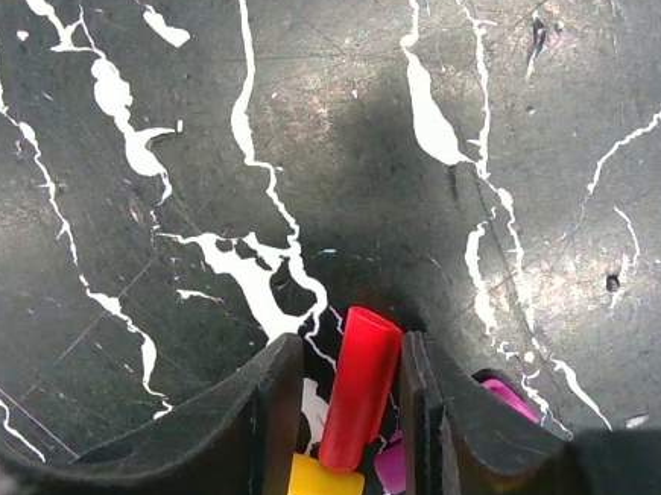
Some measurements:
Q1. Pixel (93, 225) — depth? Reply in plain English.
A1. In camera coordinates, pixel (93, 225) has a depth of 152 mm.

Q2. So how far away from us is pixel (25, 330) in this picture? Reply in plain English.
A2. Pixel (25, 330) has a depth from the camera of 159 mm.

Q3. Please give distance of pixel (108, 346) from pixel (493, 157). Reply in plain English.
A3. Pixel (108, 346) and pixel (493, 157) are 108 mm apart.

